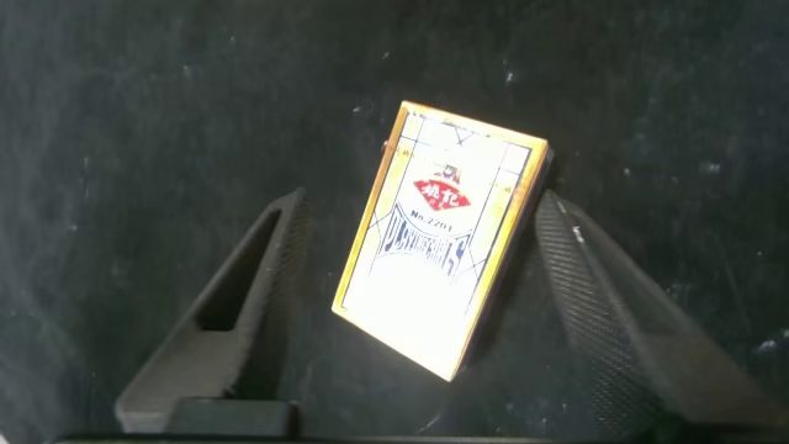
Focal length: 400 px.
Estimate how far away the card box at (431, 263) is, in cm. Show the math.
True span ~ 9.6 cm
Opposite edges: (400, 353), (481, 122)
Span in pixels = sqrt((481 - 400)**2 + (353 - 122)**2) = 245 px
Depth = focal length * true span / span in pixels = 400 * 9.6 / 245 = 15.7 cm
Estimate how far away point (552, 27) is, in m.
0.154
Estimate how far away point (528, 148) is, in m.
0.141
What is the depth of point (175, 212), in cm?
26.2
